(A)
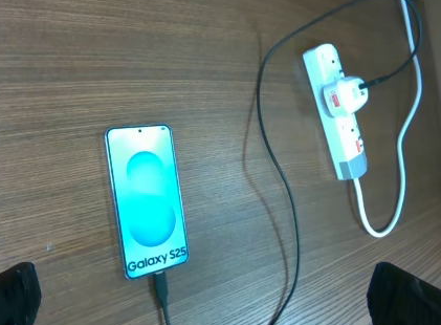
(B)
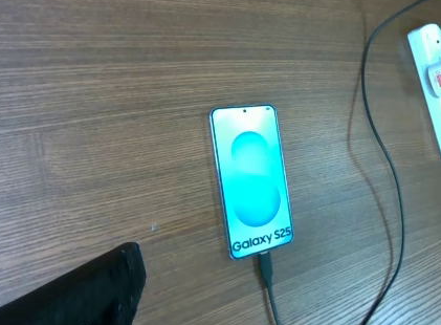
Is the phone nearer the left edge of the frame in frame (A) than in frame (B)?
yes
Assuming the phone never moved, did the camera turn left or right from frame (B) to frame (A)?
right
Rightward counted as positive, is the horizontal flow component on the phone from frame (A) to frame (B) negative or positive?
positive
